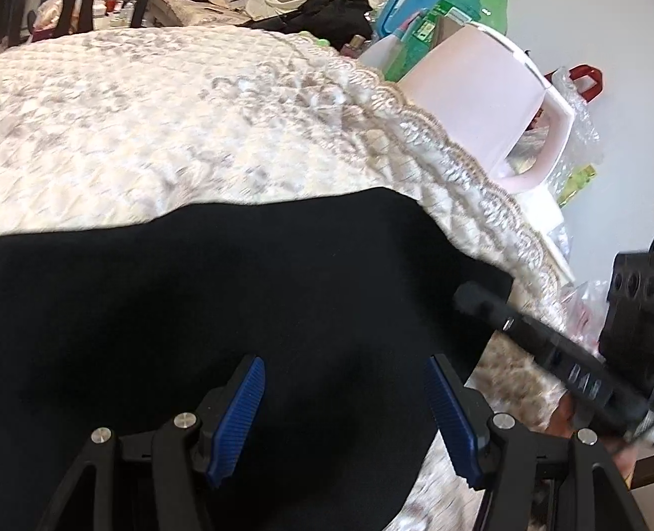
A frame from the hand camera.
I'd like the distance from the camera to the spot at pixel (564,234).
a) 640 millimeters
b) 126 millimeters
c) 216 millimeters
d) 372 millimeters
d
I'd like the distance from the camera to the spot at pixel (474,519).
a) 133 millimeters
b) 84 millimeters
a
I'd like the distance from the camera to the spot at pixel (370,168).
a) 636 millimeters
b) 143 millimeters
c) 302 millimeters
c
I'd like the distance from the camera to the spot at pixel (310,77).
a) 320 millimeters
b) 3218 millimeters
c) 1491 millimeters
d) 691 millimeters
a
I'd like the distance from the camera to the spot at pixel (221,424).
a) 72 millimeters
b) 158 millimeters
a
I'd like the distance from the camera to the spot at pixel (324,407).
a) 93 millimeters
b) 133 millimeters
b
